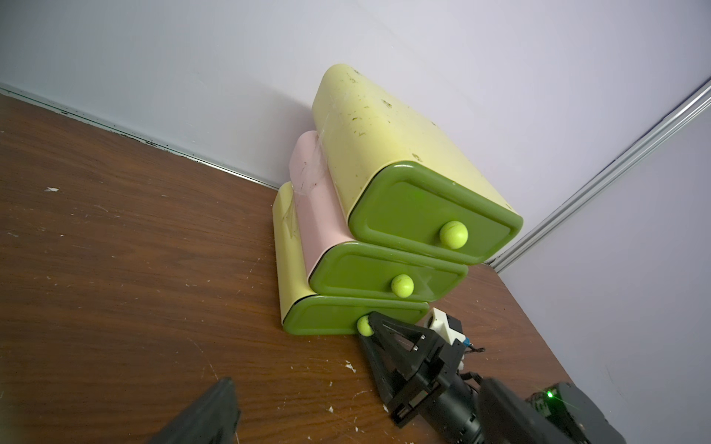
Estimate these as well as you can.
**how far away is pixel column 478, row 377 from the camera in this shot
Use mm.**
331 mm

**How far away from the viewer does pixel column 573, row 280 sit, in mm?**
658 mm

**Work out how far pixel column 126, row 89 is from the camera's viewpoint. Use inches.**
13.7 in

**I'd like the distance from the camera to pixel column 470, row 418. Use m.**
0.238 m

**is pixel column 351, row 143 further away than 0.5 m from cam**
no

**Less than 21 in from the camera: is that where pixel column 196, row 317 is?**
yes

